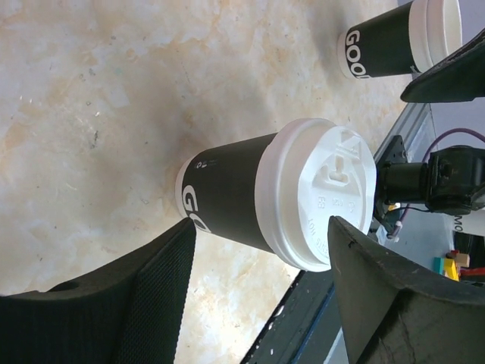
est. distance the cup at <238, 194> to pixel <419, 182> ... 367 millimetres.
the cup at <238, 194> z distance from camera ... 183 millimetres.
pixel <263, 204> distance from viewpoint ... 164 millimetres.
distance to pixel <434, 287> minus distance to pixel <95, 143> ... -139 millimetres.
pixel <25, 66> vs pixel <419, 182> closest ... Pixel <25, 66>.
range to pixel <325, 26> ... 396 millimetres.
